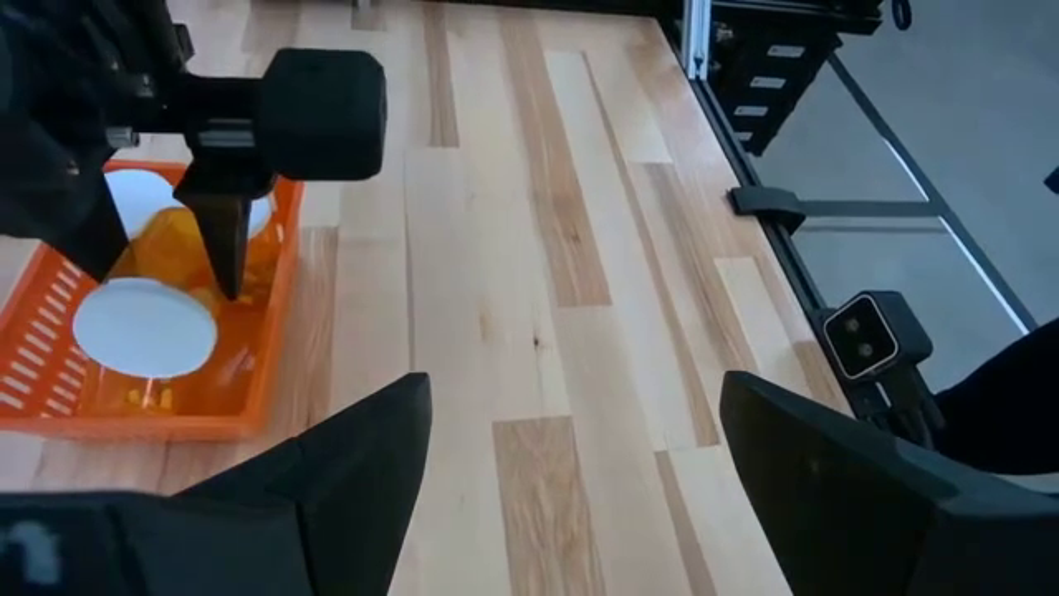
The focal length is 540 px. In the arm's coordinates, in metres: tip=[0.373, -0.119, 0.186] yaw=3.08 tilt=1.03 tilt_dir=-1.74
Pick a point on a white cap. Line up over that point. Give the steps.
White cap: at (144, 328)
Going straight down, the gripper lands at: (489, 585)
Gap right in the picture ~ -0.144 m
Gap up in the picture ~ 0.065 m
Picture right, in the arm's axes = (cos(yaw), sin(yaw)) = (cos(3.08), sin(3.08)) = (-0.998, 0.062)
Picture up, in the arm's axes = (-sin(yaw), cos(yaw)) = (-0.062, -0.998)
Move = gap right * picture right + gap up * picture up = -0.144 * (-0.998, 0.062) + 0.065 * (-0.062, -0.998) = (0.140, -0.074) m
Target = tip + move = (0.373, -0.119) + (0.140, -0.074) = (0.513, -0.193) m
Length of the move = sqrt(0.140**2 + (-0.074)**2) = 0.158 m
Lined up before the move (within 0.02 m)? 0.158 >= 0.02, so no
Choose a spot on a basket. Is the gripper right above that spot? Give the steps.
Basket: at (45, 366)
Going straight down, the gripper lands at: (489, 585)
Gap right in the picture ~ -0.213 m
Gap up in the picture ~ 0.077 m
Picture right, in the arm's axes = (cos(yaw), sin(yaw)) = (cos(3.08), sin(3.08)) = (-0.998, 0.062)
Picture up, in the arm's axes = (-sin(yaw), cos(yaw)) = (-0.062, -0.998)
Move = gap right * picture right + gap up * picture up = -0.213 * (-0.998, 0.062) + 0.077 * (-0.062, -0.998) = (0.208, -0.090) m
Target = tip + move = (0.373, -0.119) + (0.208, -0.090) = (0.581, -0.209) m
Length of the move = sqrt(0.208**2 + (-0.090)**2) = 0.227 m
Lined up (within 0.02 m)? 0.227 >= 0.02, so no
